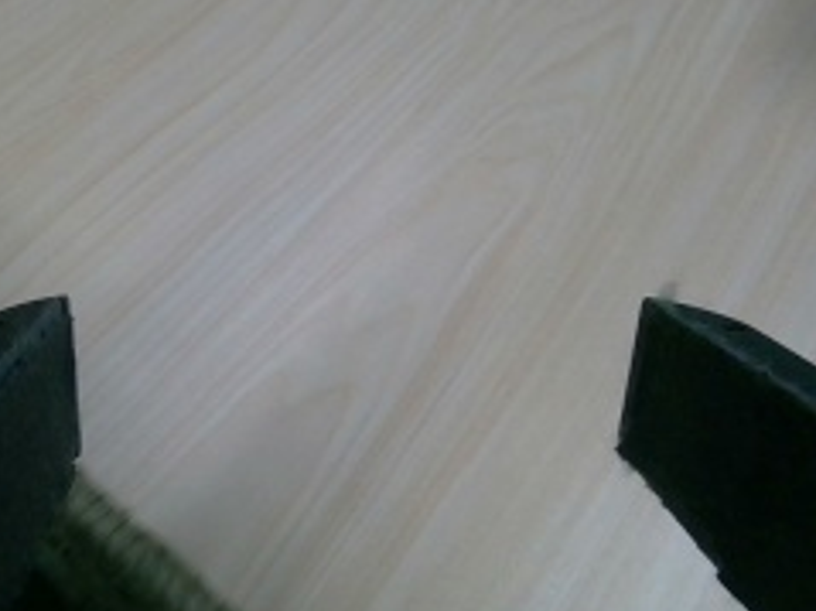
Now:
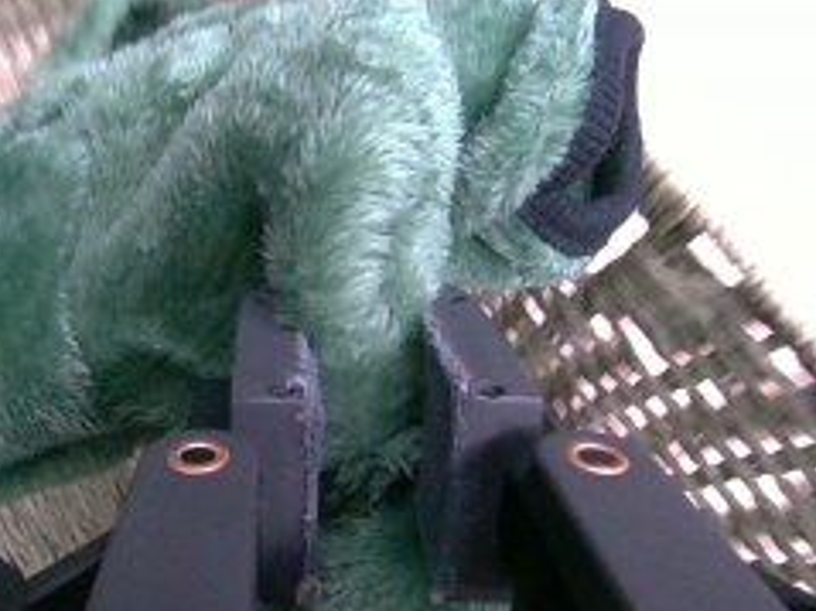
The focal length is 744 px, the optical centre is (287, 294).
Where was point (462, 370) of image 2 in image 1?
on the gripper
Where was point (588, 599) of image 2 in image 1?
on the gripper
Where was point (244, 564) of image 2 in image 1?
on the gripper
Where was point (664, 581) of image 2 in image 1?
on the gripper
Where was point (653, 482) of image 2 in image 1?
on the gripper
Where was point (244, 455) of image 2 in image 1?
on the gripper
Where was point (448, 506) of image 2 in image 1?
on the gripper
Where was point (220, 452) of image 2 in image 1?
on the gripper
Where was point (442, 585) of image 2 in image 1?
on the gripper
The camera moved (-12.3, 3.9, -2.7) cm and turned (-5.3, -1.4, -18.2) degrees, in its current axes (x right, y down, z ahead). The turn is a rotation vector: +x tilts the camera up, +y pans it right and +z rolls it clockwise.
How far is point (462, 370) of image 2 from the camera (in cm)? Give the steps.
In image 1: it moves with the camera, so can't triangulate
Depth ≈ 8.0 cm
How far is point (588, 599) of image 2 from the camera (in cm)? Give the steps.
In image 1: it moves with the camera, so can't triangulate
Depth ≈ 5.8 cm
